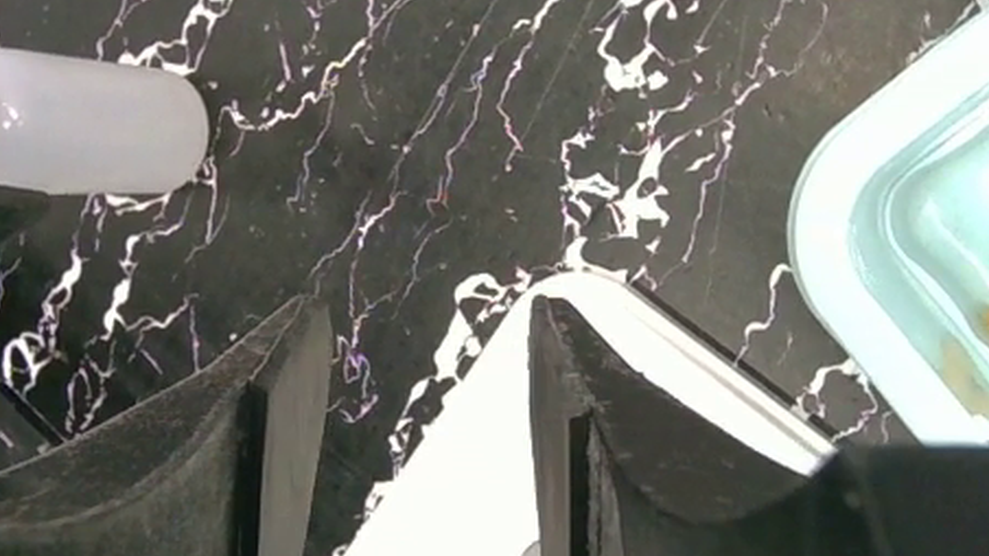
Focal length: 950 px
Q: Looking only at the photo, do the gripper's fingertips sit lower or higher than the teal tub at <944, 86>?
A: lower
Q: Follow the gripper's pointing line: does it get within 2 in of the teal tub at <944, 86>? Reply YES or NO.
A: NO
